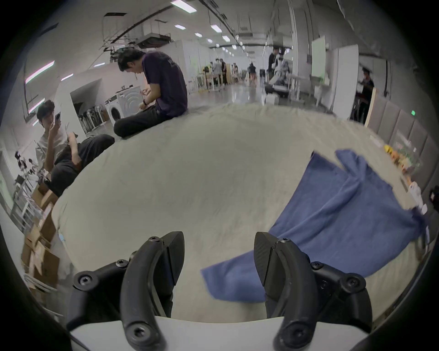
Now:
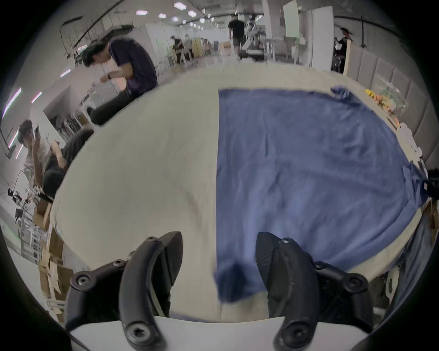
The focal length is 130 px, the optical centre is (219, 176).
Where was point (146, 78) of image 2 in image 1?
[175, 102]
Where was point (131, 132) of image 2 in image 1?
[156, 168]
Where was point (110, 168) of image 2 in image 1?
[130, 203]
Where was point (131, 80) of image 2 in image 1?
[160, 100]
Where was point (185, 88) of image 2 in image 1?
[214, 129]
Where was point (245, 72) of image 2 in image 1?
[274, 122]
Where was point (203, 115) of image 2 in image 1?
[231, 176]
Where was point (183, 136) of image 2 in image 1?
[211, 199]
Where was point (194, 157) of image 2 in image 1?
[220, 227]
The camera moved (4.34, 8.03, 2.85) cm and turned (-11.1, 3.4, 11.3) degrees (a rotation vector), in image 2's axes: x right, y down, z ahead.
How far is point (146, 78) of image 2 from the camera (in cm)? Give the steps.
In image 1: (175, 102)
Lens distortion: too large to triangulate
Depth by eye ≈ 59.7 cm
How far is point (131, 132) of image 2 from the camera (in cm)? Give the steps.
In image 1: (156, 168)
Lens distortion: too large to triangulate
Depth by eye ≈ 32.9 cm
